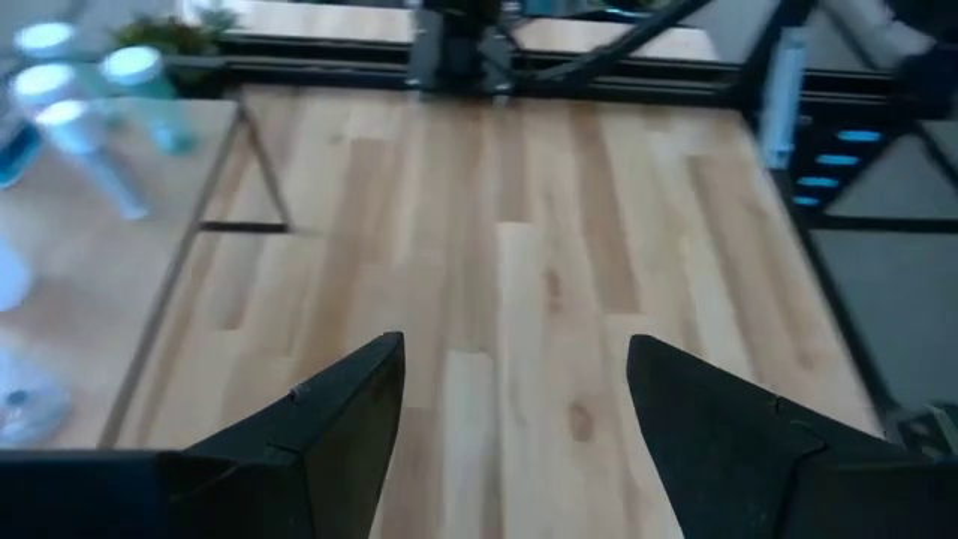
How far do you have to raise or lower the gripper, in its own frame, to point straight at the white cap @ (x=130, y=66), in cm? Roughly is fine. In the tool frame, the vertical correction needed to align with the white cap @ (x=130, y=66) is 7 centimeters up.
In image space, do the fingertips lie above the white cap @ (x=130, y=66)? No.
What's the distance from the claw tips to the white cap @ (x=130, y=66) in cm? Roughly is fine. Right now, the white cap @ (x=130, y=66) is 31 centimeters from the gripper tips.
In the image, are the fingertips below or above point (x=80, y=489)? The fingertips appear above point (x=80, y=489) in the image.
